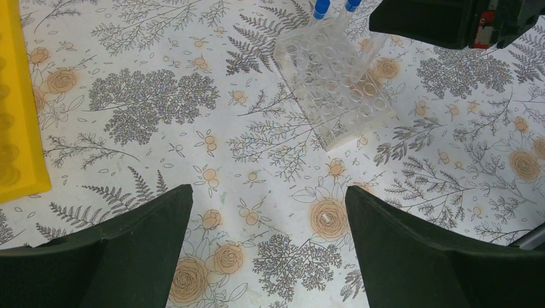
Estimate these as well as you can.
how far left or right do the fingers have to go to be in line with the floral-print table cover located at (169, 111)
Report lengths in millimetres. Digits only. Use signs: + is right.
-108
